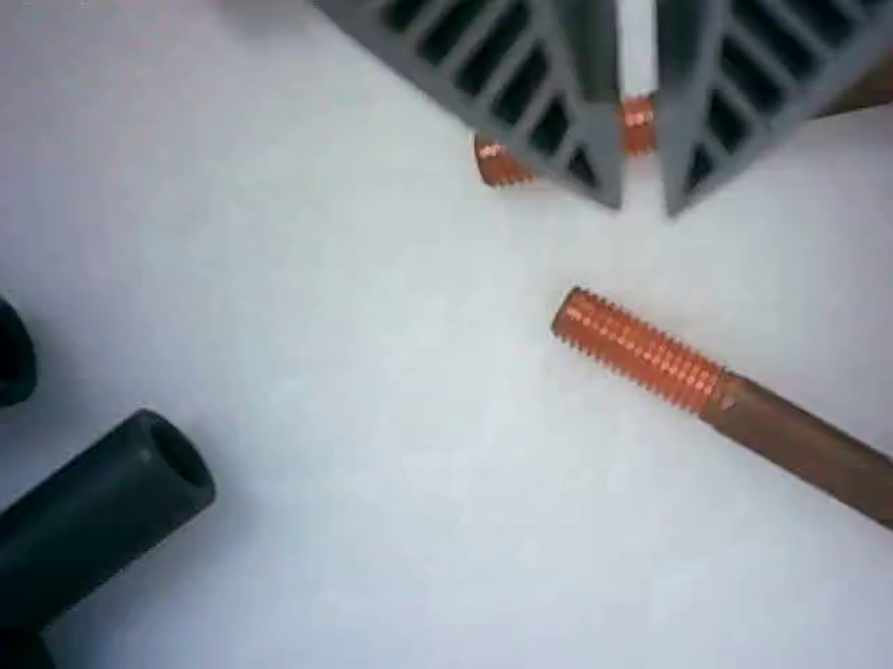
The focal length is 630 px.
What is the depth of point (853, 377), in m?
0.219
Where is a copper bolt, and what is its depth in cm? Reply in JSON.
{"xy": [745, 411], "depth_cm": 19.7}
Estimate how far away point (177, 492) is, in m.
0.187
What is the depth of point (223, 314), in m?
0.233
